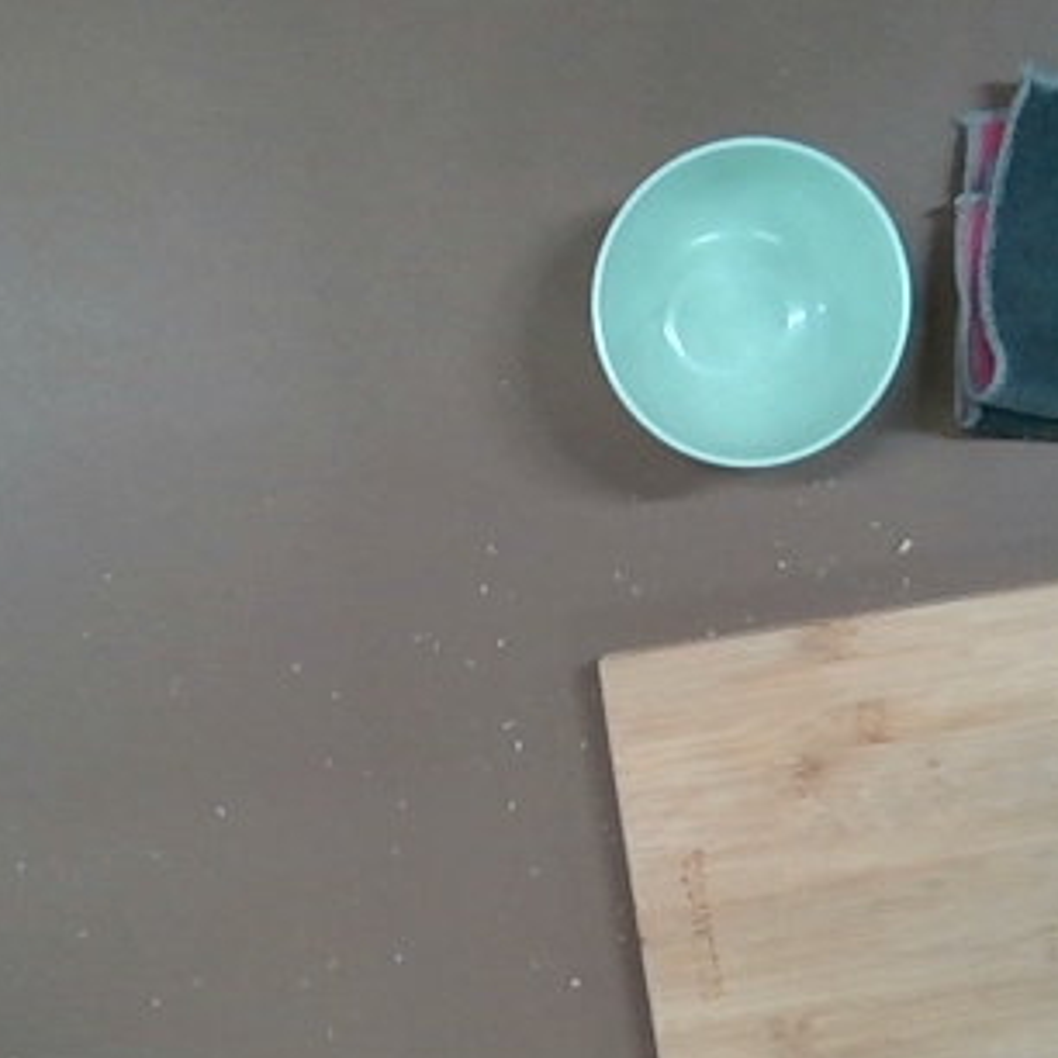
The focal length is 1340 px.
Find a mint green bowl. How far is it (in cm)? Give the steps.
Position in the image: (752, 271)
Endpoints: (752, 140), (752, 465)
Span in pixels = 465 − 140 = 325 px
Actual span ≈ 12.0 cm
Distance from the camera = focal length × actual span / span in pixels = 1340 × 12.0 / 325 = 49.5 cm
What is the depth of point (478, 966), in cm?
59.0
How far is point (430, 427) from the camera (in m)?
0.555
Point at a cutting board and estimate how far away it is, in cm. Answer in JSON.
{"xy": [897, 859], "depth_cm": 57.1}
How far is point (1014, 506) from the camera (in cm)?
56.4
